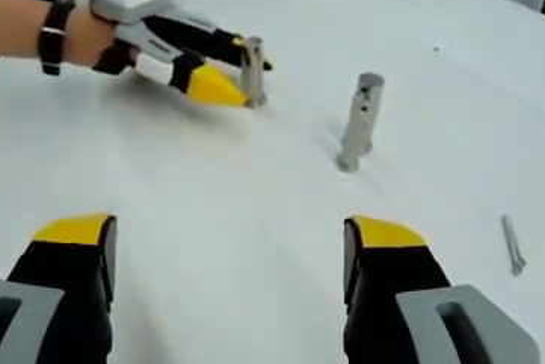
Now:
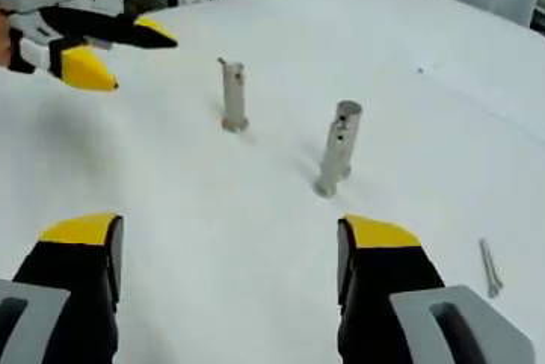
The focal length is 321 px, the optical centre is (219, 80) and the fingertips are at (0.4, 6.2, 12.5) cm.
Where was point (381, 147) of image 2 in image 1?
[401, 123]
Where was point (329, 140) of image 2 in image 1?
[351, 113]
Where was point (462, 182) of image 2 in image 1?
[481, 159]
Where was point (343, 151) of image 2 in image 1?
[365, 125]
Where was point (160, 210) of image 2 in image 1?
[169, 193]
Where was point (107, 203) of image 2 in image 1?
[121, 186]
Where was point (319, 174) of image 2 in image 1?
[340, 149]
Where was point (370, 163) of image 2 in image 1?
[392, 141]
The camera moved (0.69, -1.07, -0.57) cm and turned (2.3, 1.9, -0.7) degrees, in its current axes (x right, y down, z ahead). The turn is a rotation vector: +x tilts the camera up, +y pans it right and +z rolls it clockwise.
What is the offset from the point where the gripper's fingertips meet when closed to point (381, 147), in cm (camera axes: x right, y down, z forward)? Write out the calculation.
Match in image 1: (401, 123)
Lens distortion: too large to triangulate
Depth by eye: about 26.6 cm
Right of the camera: about 14.9 cm
Down from the camera: about 6.2 cm
From the fingertips = (right, down, depth) - fingertips = (14.9, 6.2, 26.6) - (0.4, 6.2, 12.5) = (14.5, 0.0, 14.1) cm
If I closed now, would that point be between the fingertips? no
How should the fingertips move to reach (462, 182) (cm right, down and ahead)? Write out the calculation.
Match in image 1: (481, 159)
Lens distortion: too large to triangulate
Depth by eye: about 21.1 cm
Right of the camera: about 21.3 cm
Down from the camera: about 8.9 cm
From the fingertips = (right, down, depth) - fingertips = (21.3, 8.9, 21.1) - (0.4, 6.2, 12.5) = (20.9, 2.7, 8.6) cm
If I closed now, would that point be between the fingertips? no
